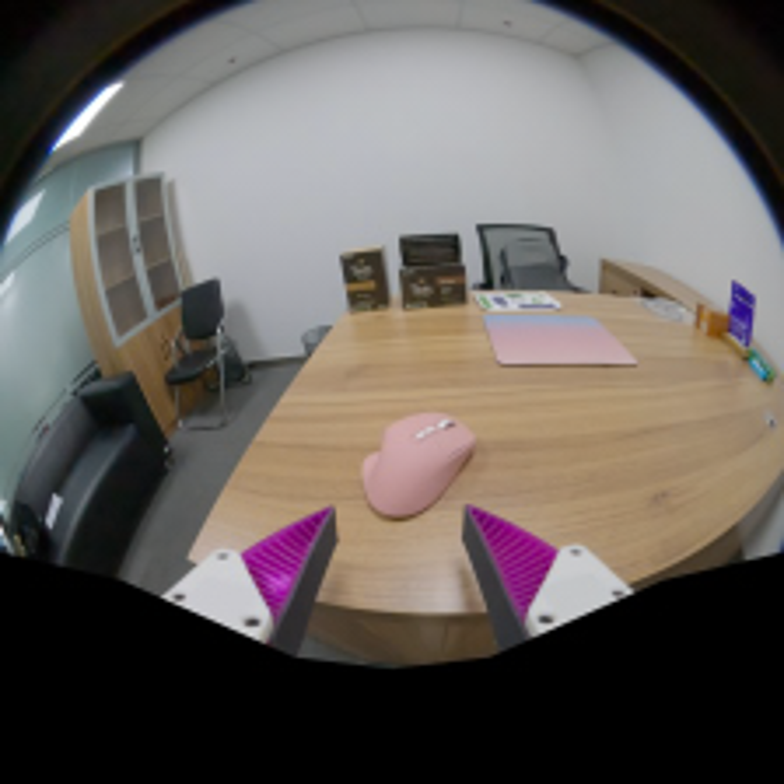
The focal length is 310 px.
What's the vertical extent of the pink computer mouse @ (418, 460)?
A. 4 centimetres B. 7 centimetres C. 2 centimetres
A. 4 centimetres
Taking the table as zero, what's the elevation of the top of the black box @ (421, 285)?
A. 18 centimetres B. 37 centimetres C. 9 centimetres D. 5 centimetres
C. 9 centimetres
